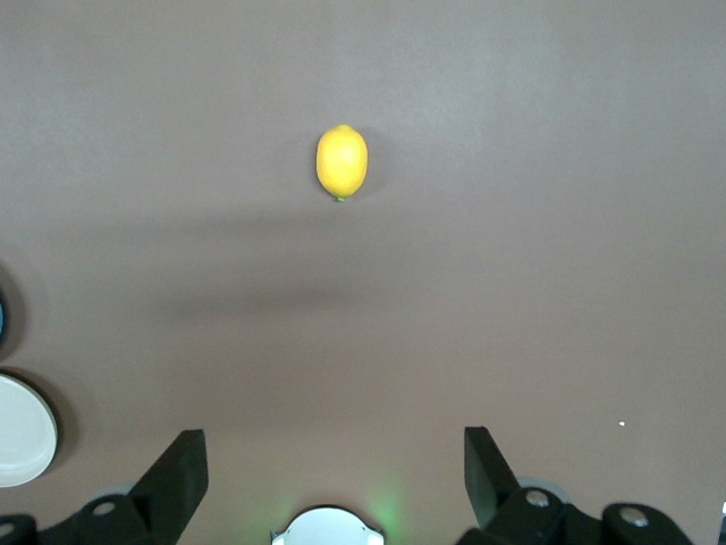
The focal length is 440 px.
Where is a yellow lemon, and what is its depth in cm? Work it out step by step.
Position in the image: (342, 147)
Endpoints: (342, 125), (342, 200)
Apparent span = 200 - 125 = 75 px
True span ≈ 9.0 cm
Depth = focal length * true span / apparent span = 440 * 9.0 / 75 = 52.8 cm
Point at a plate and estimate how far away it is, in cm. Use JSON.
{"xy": [28, 432], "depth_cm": 65.4}
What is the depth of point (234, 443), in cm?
68.4
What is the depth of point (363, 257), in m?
0.607
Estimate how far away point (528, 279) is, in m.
0.616
